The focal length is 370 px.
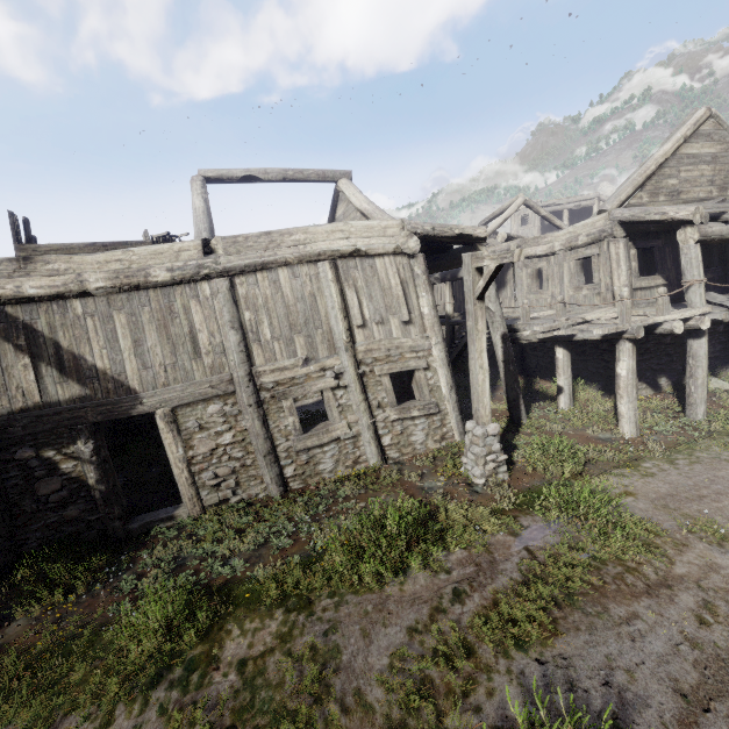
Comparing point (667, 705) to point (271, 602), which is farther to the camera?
point (271, 602)

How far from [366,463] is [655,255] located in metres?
11.4

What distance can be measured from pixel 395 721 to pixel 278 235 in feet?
27.0

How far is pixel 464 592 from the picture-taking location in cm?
509

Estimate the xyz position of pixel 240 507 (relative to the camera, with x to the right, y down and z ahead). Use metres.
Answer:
(-2.68, 3.08, 8.06)

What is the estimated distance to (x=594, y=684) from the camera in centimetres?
380

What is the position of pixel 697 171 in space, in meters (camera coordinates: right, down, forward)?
(11.20, -6.51, 12.44)

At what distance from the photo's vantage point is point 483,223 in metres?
25.7

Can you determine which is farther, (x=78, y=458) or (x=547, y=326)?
(x=547, y=326)

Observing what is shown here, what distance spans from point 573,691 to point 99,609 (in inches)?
256

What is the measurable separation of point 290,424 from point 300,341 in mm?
1946

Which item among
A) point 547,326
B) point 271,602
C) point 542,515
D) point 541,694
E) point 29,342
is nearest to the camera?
point 541,694

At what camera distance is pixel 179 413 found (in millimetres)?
7899

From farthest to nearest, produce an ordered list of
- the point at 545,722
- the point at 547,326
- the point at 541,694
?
the point at 547,326
the point at 541,694
the point at 545,722

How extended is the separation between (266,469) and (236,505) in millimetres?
983

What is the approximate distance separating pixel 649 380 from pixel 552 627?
10.8 m

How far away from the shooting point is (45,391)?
7.15 m

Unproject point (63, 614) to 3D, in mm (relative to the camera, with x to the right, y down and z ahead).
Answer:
(-4698, 3896, 5848)

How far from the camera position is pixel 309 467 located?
8.82m

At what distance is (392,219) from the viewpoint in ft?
31.2

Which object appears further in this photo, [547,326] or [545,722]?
[547,326]

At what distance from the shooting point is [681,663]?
390 cm

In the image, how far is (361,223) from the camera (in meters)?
8.93
